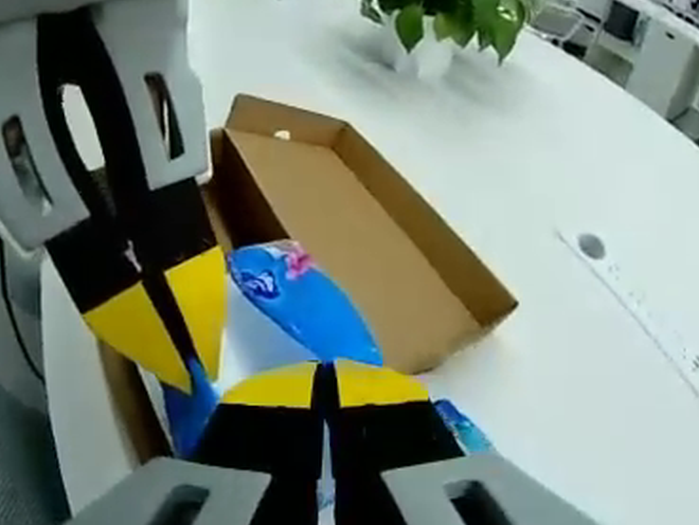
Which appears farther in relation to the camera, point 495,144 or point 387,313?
point 495,144

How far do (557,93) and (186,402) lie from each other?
83.0 cm

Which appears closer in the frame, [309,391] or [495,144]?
[309,391]

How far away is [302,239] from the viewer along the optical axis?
30.3cm

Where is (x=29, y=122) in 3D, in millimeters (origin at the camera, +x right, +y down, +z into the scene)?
(-79, -30, 70)

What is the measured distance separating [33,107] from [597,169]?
66.6 centimetres

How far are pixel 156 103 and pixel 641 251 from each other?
1.824 feet

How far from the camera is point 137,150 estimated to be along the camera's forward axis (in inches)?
3.82

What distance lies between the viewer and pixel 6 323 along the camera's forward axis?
0.29 meters

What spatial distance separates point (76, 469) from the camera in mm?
241

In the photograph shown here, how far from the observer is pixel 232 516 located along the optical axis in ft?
0.17

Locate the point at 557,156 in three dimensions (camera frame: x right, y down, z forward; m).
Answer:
(0.326, -0.150, 0.544)

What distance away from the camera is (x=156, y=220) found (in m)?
0.10

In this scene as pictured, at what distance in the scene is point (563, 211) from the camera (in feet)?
1.54

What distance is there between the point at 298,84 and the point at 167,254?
59.2cm

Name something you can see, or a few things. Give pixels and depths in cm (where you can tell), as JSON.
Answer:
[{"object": "round cable port", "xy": [588, 245]}, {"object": "brown cardboard shoe box", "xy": [372, 213], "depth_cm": 40.8}, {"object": "white table", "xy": [626, 118], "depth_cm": 65.3}, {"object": "blue pack", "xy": [294, 290], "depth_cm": 16.7}]

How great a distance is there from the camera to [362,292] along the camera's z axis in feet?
0.96

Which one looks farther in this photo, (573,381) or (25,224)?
(573,381)
